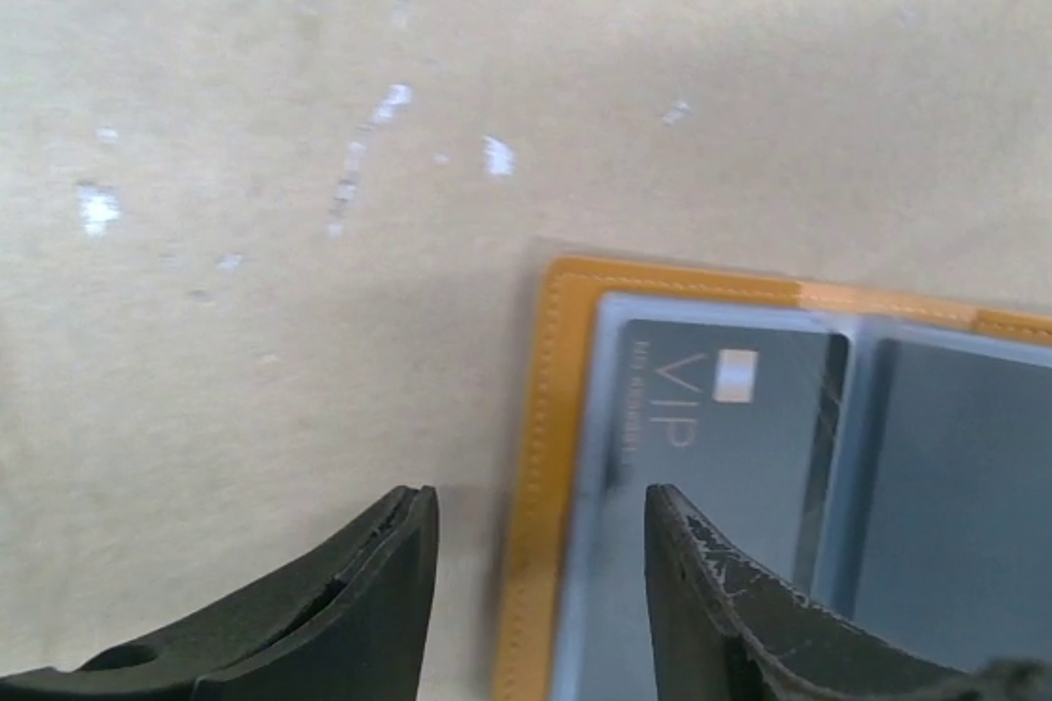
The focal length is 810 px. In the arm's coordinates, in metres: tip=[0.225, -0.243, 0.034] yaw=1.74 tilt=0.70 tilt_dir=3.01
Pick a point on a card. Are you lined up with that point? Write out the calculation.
Card: at (731, 439)
Spot straight below the gripper: (518, 474)
Offset right in the image ≈ 0.046 m
Offset up in the image ≈ 0.006 m
Image right, in the arm's axes = (cos(yaw), sin(yaw)) = (cos(1.74), sin(1.74)) = (-0.168, 0.986)
Image up, in the arm's axes = (-sin(yaw), cos(yaw)) = (-0.986, -0.168)
Move = offset right × image right + offset up × image up = 0.046 × (-0.168, 0.986) + 0.006 × (-0.986, -0.168) = (-0.014, 0.044) m
Goal = tip + move = (0.225, -0.243) + (-0.014, 0.044) = (0.211, -0.199) m
Length of the move = √((-0.014)² + 0.044²) = 0.046 m
Lined up (within 0.02 m)? 0.046 ≥ 0.02, so no
